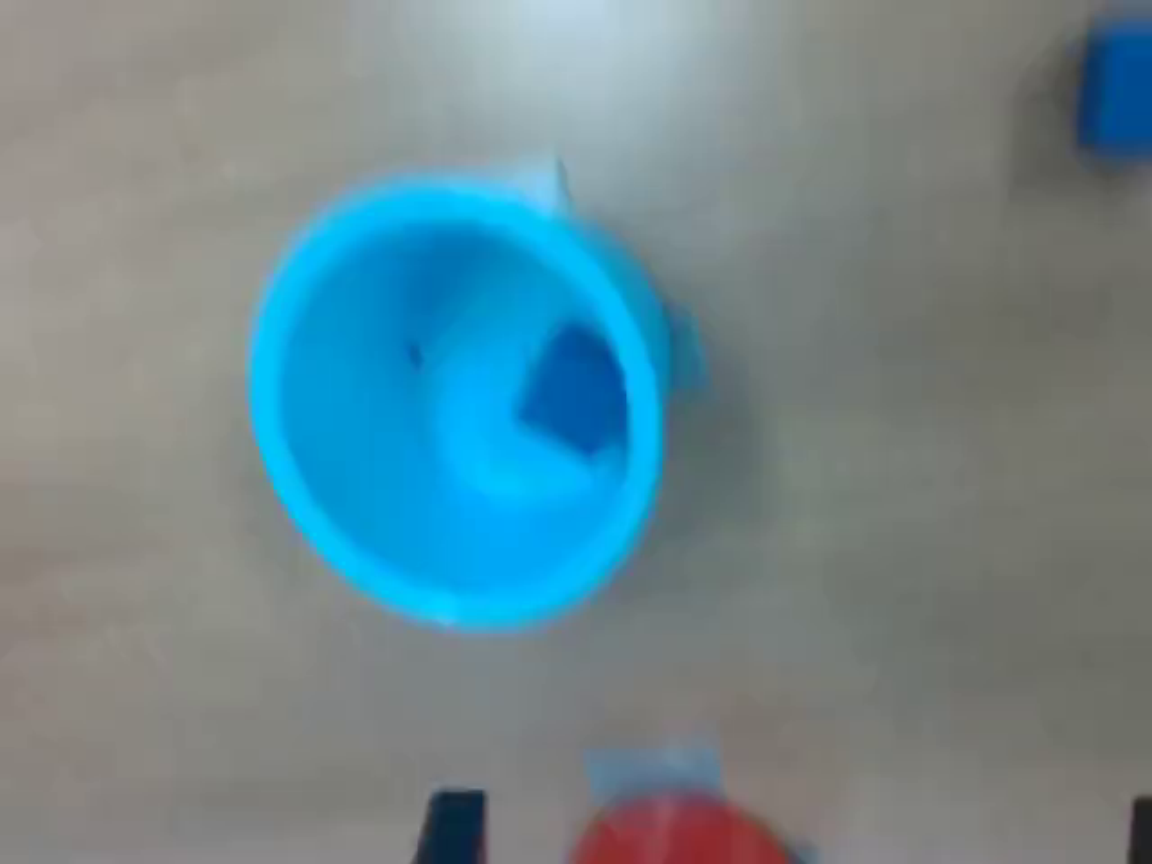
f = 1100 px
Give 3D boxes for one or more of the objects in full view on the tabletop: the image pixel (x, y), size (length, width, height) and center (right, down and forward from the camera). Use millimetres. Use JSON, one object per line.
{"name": "light blue cup", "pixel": [458, 393], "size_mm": [104, 98, 74], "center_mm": [-21, -13, 288]}

